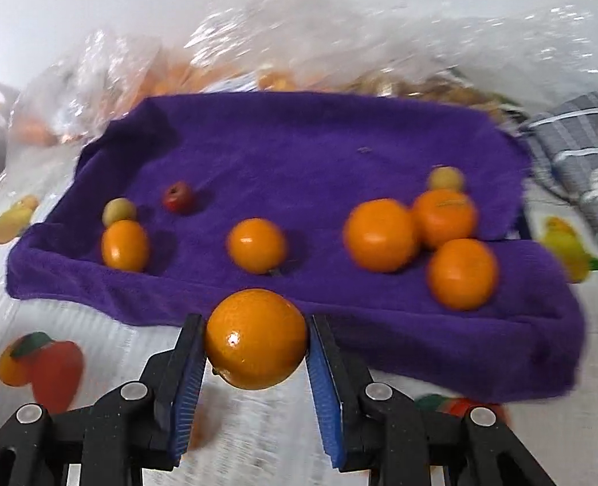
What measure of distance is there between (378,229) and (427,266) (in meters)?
0.045

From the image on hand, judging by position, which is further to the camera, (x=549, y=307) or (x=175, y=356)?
(x=549, y=307)

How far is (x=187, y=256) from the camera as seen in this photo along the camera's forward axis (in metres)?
0.224

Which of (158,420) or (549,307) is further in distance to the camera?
(549,307)

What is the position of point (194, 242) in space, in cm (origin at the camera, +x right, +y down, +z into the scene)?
(-7.0, 0.0, 23.1)

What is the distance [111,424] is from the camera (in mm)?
59

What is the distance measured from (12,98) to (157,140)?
1.501 feet

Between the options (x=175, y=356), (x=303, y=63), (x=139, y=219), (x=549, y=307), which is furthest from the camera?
(x=303, y=63)

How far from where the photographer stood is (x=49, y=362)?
0.586ft

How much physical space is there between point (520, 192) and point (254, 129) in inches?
8.97

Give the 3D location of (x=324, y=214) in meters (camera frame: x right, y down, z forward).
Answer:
(0.018, -0.019, 0.240)

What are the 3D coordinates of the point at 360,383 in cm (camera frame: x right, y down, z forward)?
(1.6, 3.5, 8.4)

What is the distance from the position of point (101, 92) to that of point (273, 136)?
0.198 m

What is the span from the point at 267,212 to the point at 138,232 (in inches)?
3.53

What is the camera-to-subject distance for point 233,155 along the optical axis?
29.0 cm

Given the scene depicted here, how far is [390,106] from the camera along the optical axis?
0.279 metres

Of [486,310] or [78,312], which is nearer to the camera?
[486,310]

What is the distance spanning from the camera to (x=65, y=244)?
0.214 m

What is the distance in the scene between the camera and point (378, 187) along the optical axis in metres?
0.256

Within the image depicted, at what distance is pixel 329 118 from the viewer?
29.4cm

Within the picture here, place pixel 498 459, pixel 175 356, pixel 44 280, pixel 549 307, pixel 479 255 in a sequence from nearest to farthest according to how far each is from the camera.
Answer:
pixel 498 459
pixel 175 356
pixel 549 307
pixel 479 255
pixel 44 280

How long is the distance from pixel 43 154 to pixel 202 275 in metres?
0.306

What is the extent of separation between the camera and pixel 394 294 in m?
0.197
